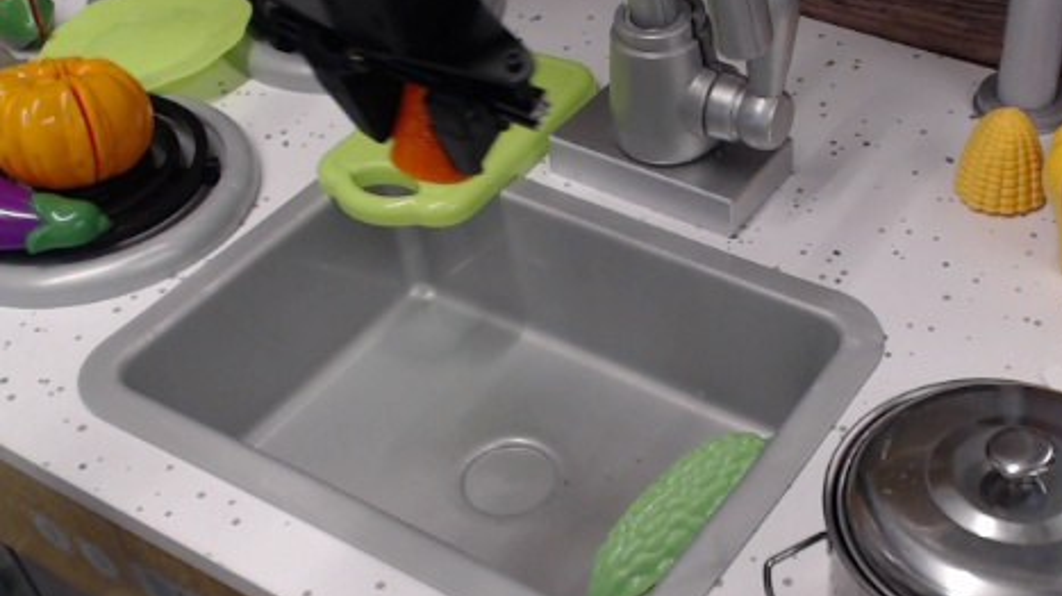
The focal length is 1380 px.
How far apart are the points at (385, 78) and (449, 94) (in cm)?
5.5
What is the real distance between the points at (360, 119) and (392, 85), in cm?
1.7
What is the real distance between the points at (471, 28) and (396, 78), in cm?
7.0
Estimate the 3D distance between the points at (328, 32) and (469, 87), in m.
0.053
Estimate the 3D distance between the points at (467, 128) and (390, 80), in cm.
5.7
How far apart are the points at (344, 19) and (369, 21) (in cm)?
1.2
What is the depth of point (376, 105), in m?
0.482
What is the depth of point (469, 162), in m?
0.471
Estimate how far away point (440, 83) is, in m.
0.447
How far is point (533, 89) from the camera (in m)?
0.440
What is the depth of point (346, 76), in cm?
45.8
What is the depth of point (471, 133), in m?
0.448
